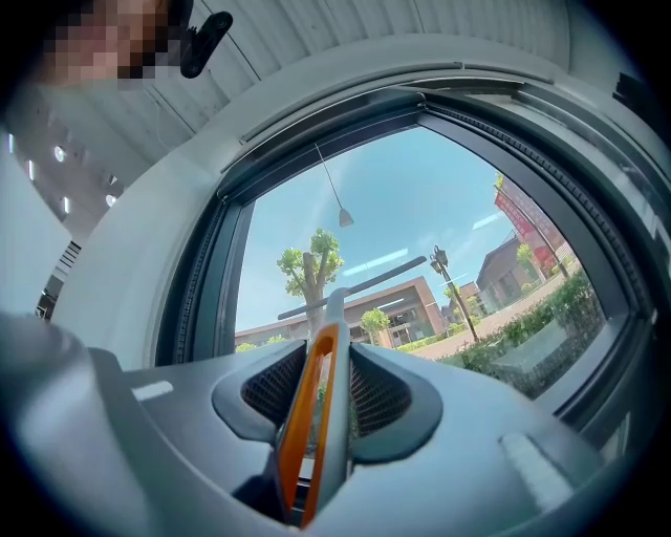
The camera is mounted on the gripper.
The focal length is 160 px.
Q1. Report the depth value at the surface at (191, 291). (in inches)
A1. Approximately 12.2 in.

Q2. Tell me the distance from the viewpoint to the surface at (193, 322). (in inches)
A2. Approximately 11.2 in.

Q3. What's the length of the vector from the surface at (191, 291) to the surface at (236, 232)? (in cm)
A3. Approximately 28.5 cm.

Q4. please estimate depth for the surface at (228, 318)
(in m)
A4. Approximately 0.381 m.

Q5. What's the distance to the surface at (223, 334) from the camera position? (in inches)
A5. Approximately 13.8 in.

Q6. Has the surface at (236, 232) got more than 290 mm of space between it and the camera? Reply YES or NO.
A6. YES.

